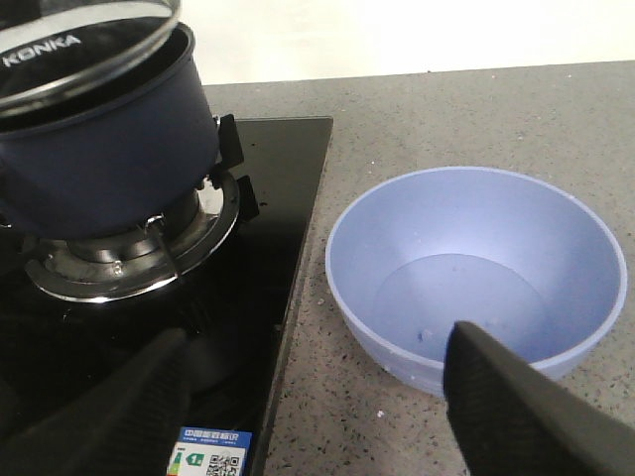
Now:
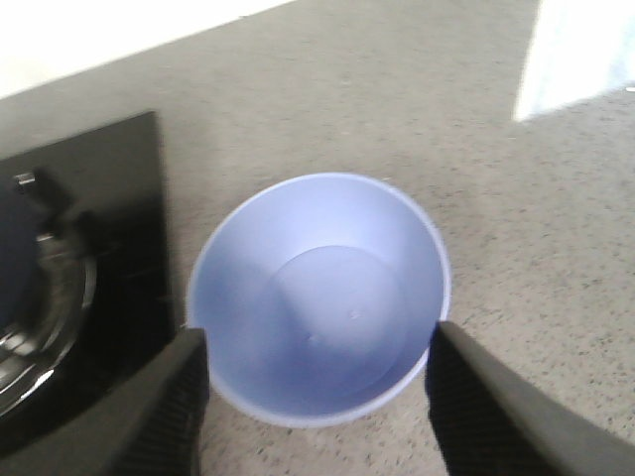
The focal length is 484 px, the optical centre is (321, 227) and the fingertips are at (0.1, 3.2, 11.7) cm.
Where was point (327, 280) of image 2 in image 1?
[462, 285]
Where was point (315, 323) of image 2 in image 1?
[438, 320]
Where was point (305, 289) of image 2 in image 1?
[435, 286]
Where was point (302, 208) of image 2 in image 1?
[455, 206]
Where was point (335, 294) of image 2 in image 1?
[467, 300]
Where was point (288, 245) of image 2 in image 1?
[429, 240]
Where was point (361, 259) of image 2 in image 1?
[505, 275]
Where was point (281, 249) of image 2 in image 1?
[421, 241]
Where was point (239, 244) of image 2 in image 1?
[382, 218]
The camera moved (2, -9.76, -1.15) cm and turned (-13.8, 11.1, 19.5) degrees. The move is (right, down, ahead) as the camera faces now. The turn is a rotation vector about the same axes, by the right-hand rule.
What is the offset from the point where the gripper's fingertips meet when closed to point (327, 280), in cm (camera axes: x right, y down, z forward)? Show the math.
Same point in image 1: (462, 285)
Lens distortion: small
With the camera's turn undone = (462, 285) rotated by (13.8, -11.1, -19.5) degrees = (358, 136)
Parallax in y = 136 - 280 = -144 px
Pixels from centre = 136 - 227 = -91 px
Depth = (focal length · move down - pixels from centre · move ahead) / parallax = (484 · (-9.76) - (-91) · (-1.15)) / (-144) = (-4723.84 - 104.65) / (-144) = -4828.49 / (-144) = 33.5 cm
Right of the camera = (x - centre x) · depth / focal length = (327 - 321) · 33.5 / 484 = 0.4 cm
Down from the camera = (y - centre y) · depth / focal length = (280 - 227) · 33.5 / 484 = 3.7 cm
Offset = (right, down, depth) - fingertips = (0.4, 3.7, 33.5) - (0.1, 3.2, 11.7) = (0.3, 0.5, 21.8) cm
Would closing now pinch that exact spot? no
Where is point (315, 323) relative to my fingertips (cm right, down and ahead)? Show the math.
Same point in image 1: (438, 320)
Lens distortion: small
With the camera's turn undone = (438, 320) rotated by (13.8, -11.1, -19.5) degrees = (347, 176)
Parallax in y = 176 - 323 = -147 px
Pixels from centre = 176 - 227 = -51 px
Depth = (focal length · move down - pixels from centre · move ahead) / parallax = (484 · (-9.76) - (-51) · (-1.15)) / (-147) = (-4723.84 - 58.65) / (-147) = -4782.49 / (-147) = 32.5 cm
Right of the camera = (x - centre x) · depth / focal length = (315 - 321) · 32.5 / 484 = -0.4 cm
Down from the camera = (y - centre y) · depth / focal length = (323 - 227) · 32.5 / 484 = 6.4 cm
Offset = (right, down, depth) - fingertips = (-0.4, 6.4, 32.5) - (0.1, 3.2, 11.7) = (-0.5, 3.2, 20.8) cm
Would closing now pinch that exact spot? no
